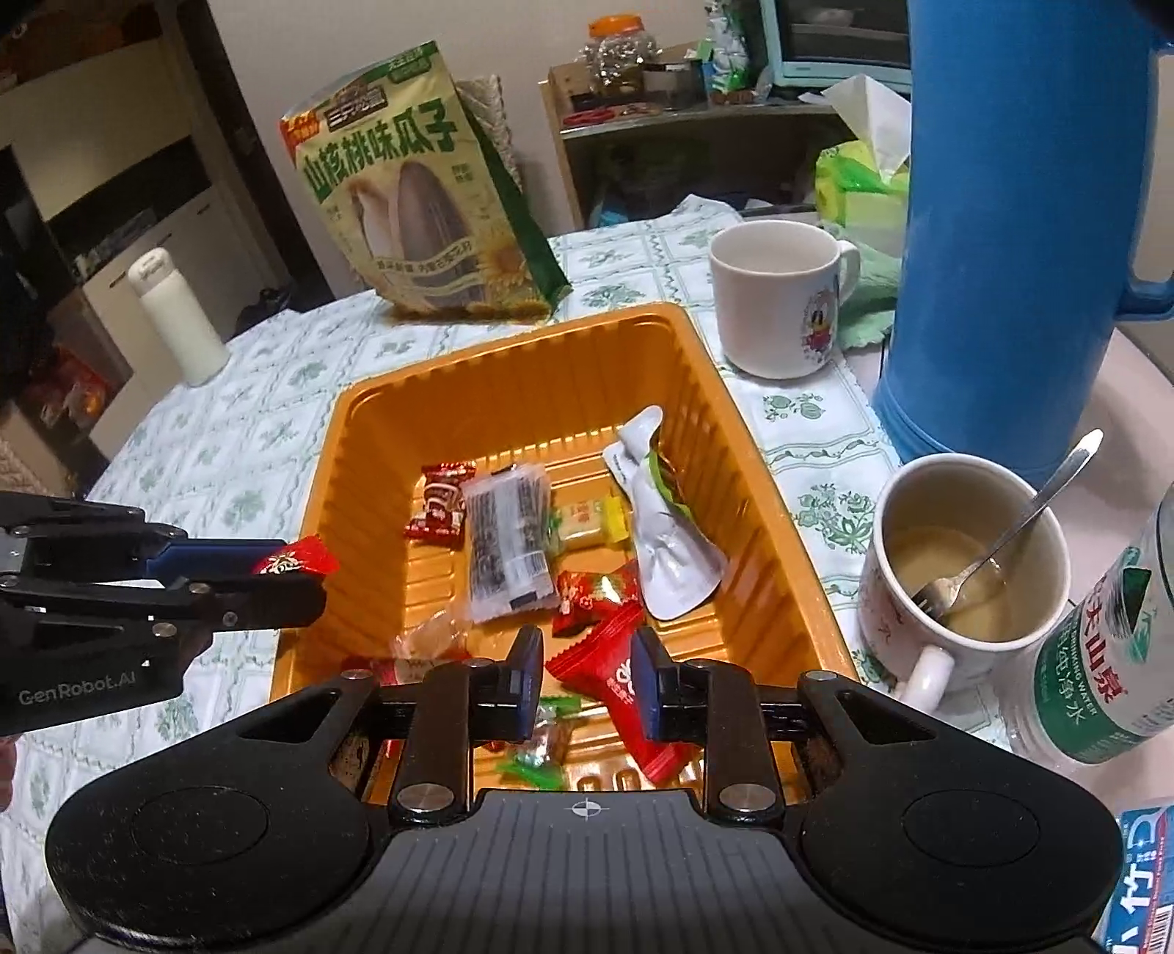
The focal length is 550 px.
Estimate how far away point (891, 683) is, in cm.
19.8
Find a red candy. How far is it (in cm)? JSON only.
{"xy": [588, 597], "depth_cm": 24.2}
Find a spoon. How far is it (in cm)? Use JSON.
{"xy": [935, 597], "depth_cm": 18.6}
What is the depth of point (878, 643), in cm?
18.7
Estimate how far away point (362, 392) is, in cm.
30.7
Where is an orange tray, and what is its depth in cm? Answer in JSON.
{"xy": [548, 395], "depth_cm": 32.1}
